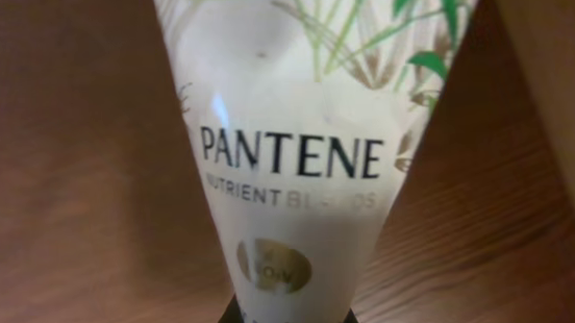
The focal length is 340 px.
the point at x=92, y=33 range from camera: 8 inches
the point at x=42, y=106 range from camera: 8 inches
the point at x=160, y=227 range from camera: 8 inches
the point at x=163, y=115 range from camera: 8 inches
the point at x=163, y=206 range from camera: 8 inches
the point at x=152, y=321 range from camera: 8 inches
